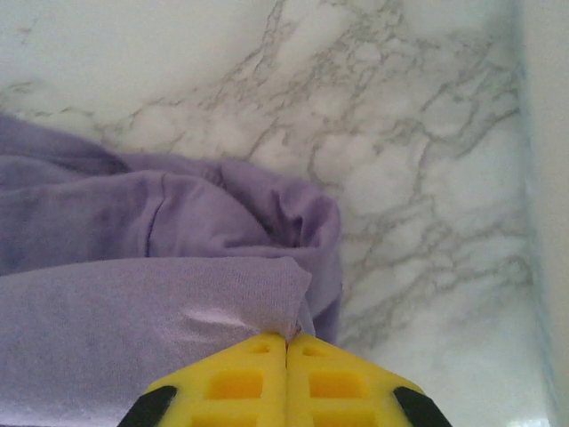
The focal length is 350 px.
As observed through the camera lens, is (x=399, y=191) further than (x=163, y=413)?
Yes

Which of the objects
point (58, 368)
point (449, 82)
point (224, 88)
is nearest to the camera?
point (58, 368)

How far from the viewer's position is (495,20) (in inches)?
5.18

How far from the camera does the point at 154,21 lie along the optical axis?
6.39 inches

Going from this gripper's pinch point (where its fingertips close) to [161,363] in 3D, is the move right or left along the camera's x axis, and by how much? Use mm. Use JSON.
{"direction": "left", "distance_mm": 40}

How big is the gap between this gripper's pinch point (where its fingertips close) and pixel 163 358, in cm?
4.4

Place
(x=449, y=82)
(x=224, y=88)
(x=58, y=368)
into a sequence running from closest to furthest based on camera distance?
1. (x=58, y=368)
2. (x=449, y=82)
3. (x=224, y=88)

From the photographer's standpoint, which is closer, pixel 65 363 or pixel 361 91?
pixel 65 363

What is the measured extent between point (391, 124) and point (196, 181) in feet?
0.283

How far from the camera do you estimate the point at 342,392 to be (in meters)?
0.072

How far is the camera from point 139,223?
16.1 centimetres

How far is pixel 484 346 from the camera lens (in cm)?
14.4

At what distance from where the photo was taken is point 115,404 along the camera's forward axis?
0.113 metres

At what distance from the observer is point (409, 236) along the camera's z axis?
147 millimetres

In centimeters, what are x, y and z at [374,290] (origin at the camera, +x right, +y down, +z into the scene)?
(3.9, 3.2, 15.2)

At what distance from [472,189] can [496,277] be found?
37 mm

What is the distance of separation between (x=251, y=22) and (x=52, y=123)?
115mm

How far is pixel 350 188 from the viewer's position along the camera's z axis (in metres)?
0.150

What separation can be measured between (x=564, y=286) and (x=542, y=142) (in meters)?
0.057

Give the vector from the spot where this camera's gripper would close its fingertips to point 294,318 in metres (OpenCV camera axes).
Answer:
(0.002, -0.009, 0.001)

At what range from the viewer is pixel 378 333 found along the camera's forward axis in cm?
15.4

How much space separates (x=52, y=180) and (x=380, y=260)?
0.163 metres

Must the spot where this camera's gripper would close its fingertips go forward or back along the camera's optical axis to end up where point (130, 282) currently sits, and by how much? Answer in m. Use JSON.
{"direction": "forward", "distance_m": 0.022}

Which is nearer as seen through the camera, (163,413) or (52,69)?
(163,413)

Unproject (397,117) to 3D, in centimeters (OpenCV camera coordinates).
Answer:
(4.7, -4.0, 14.3)

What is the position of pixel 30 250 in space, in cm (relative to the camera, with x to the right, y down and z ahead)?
(-12.6, 1.7, 17.2)

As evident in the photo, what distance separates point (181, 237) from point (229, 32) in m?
0.093
